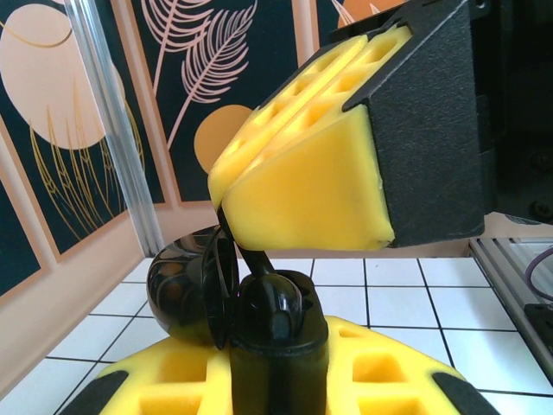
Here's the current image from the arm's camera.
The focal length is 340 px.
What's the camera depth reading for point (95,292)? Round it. 68 cm
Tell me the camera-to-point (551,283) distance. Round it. 54 cm
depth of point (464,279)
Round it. 58 cm
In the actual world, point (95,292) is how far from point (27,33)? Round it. 48 cm
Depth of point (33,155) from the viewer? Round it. 57 cm
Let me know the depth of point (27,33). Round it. 56 cm
